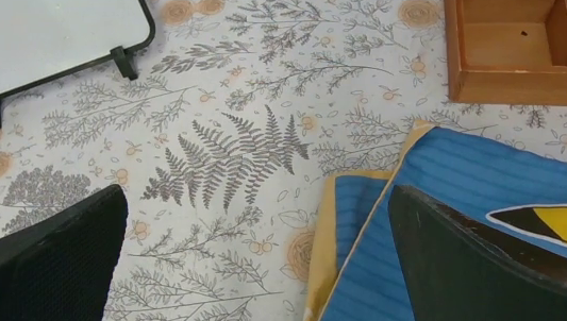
(1) please estimate depth for the surface at 385,57
Answer in a sentence.
Solution: Its depth is about 17.4 inches.
(2) Can you see whether the surface at 262,37 or the surface at 495,219 is farther from the camera? Answer in a sentence.
Solution: That's the surface at 262,37.
(3) Between the surface at 471,91 and the surface at 0,116, which is at greater depth? Answer in a sentence.
Solution: It's the surface at 0,116.
(4) How far apart are the surface at 385,57 and the surface at 262,37 in real space, point to point? Tell me briefly.
Solution: Best guess: 5.0 inches.
